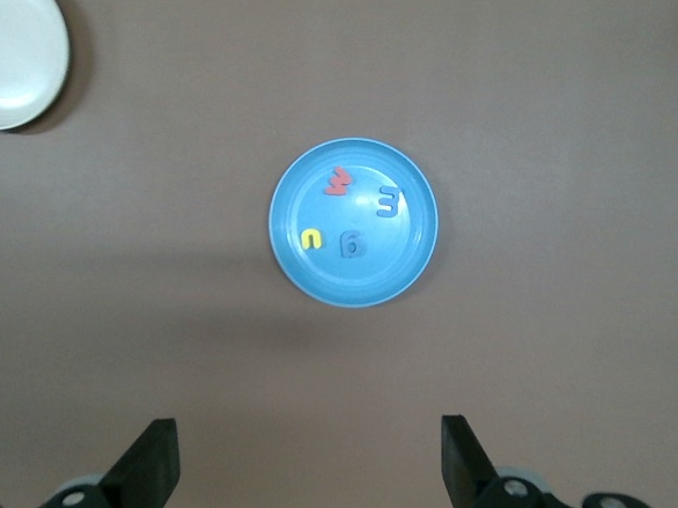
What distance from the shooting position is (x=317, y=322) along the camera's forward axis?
1.843ft

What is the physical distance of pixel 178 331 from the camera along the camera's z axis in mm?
576

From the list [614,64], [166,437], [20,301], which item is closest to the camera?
[166,437]

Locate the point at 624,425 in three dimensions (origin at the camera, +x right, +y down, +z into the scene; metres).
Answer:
(0.352, 0.212, 0.544)

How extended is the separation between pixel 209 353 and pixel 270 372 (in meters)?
0.082

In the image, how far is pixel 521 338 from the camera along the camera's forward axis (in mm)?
544

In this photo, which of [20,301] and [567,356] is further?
[20,301]

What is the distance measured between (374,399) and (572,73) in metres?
0.457

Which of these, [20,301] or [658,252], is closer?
[658,252]

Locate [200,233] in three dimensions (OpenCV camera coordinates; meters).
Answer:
(-0.174, -0.026, 0.563)

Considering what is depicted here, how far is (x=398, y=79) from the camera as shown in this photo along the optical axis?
0.532 m

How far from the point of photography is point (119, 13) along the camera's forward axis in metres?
0.549

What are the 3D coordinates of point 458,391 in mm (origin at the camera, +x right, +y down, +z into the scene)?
(150, 172, 556)

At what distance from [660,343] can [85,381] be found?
0.732m

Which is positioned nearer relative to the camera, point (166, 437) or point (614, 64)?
point (166, 437)

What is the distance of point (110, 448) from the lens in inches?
23.54

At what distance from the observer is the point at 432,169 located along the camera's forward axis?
537mm

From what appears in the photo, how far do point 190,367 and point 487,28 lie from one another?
0.553 meters

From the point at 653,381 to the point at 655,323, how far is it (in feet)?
0.236

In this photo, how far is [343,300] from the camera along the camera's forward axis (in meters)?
0.538

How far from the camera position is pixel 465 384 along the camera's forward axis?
0.554 metres

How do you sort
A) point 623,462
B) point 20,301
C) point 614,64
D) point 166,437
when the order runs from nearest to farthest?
point 166,437
point 614,64
point 623,462
point 20,301

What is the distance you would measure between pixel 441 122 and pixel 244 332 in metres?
0.355
